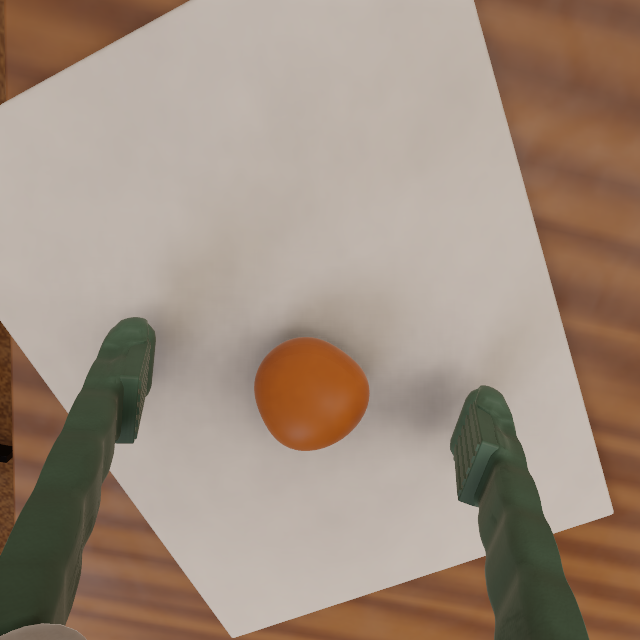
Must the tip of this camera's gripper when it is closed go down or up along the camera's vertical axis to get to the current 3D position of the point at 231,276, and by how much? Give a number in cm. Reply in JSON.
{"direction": "up", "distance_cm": 4.5}

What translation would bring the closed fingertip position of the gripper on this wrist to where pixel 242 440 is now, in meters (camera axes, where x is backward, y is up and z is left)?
(-0.025, -0.029, 0.032)

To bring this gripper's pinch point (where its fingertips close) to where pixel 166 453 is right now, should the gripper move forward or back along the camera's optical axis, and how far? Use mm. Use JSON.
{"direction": "forward", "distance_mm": 28}

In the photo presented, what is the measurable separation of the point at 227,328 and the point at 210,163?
0.218 ft

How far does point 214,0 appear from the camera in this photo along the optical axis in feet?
0.471

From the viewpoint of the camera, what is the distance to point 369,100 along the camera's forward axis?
6.05 inches

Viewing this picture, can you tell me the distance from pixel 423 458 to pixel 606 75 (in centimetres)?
17.2

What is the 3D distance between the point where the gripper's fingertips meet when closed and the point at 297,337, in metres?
0.022

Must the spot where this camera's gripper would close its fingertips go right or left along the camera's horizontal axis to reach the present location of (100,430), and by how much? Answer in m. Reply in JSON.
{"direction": "left", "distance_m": 0.052}

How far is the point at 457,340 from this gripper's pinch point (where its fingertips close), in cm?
6.7

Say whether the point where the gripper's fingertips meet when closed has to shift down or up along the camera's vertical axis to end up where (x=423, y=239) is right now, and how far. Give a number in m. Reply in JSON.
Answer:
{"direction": "up", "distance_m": 0.060}

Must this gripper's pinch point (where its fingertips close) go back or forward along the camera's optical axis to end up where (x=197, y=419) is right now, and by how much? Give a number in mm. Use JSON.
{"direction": "forward", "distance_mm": 22}

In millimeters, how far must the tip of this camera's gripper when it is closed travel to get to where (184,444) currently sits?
73

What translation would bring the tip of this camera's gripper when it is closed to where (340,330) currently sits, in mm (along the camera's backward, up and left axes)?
(-8, 23, -13)

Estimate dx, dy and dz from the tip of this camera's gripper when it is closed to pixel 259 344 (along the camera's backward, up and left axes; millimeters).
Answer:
(-10, 17, 22)

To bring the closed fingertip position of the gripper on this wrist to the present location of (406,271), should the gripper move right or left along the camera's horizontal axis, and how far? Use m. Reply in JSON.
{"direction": "right", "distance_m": 0.040}

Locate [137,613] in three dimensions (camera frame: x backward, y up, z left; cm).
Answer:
(-24.2, -16.7, 10.4)

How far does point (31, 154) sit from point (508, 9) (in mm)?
180

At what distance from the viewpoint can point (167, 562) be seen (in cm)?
22.9

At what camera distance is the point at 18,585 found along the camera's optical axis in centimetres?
6.8
